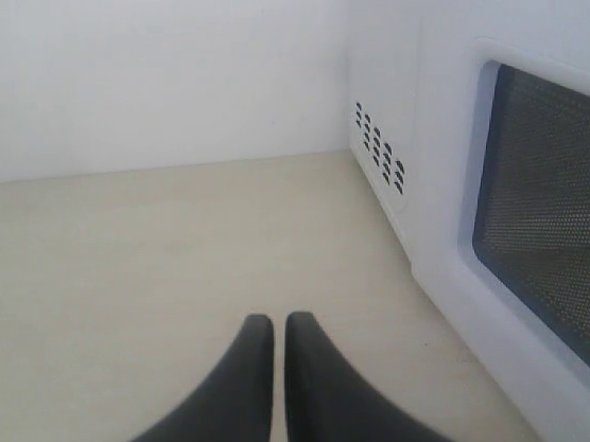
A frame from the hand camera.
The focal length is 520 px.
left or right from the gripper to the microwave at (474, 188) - right
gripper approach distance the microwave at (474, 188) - 8.3 inches
